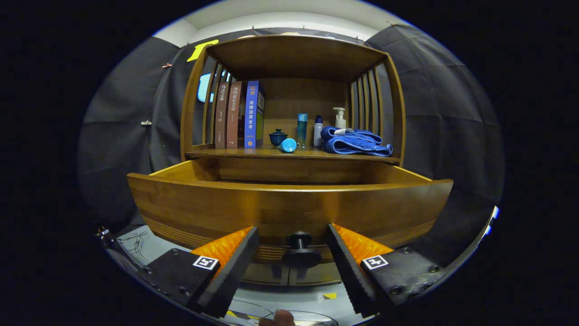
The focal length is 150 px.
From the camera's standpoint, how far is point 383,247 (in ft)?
0.261

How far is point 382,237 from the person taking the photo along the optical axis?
0.155 metres

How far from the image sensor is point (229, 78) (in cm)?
45.5

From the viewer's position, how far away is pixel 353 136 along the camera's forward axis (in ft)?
1.137

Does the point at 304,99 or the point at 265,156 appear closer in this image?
the point at 265,156

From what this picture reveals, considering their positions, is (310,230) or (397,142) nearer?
(310,230)

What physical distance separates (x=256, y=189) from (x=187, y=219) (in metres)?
0.114

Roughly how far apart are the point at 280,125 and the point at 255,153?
359 millimetres

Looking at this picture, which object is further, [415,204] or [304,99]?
[304,99]

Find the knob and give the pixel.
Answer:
(299, 246)

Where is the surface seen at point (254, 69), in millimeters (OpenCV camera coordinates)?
(-155, -457, 453)

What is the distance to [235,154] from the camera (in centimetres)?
28.9

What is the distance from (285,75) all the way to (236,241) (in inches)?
27.06

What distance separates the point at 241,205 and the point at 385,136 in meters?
0.978

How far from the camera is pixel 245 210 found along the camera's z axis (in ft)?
0.453

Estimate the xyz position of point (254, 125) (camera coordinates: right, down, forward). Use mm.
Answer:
(-126, -163, 450)

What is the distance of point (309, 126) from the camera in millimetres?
607

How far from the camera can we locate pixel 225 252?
0.084 metres
